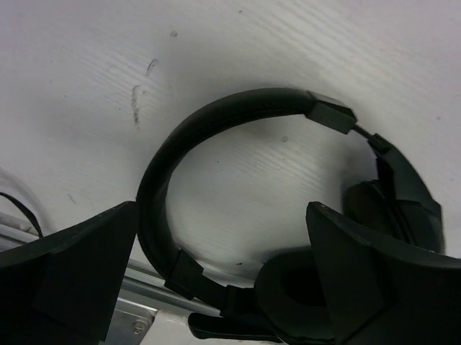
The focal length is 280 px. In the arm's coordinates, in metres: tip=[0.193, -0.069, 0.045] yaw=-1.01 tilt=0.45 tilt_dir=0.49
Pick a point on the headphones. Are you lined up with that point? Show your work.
Headphones: pixel (285, 308)
Going straight down, the gripper lands at: (221, 168)
Error right in the image ~ 0.041 m
Error up in the image ~ -0.081 m
Image right, in the arm's axes = (cos(yaw), sin(yaw)) = (cos(-1.01), sin(-1.01)) = (0.532, -0.847)
Image up, in the arm's axes = (-sin(yaw), cos(yaw)) = (0.847, 0.532)
Move = error right * image right + error up * image up = 0.041 * (0.532, -0.847) + (-0.081) * (0.847, 0.532) = (-0.047, -0.078) m
Target = tip + move = (0.193, -0.069) + (-0.047, -0.078) = (0.146, -0.147) m
Distance to move = sqrt((-0.047)**2 + (-0.078)**2) = 0.091 m
Lined up (within 0.02 m)? 0.091 >= 0.02, so no
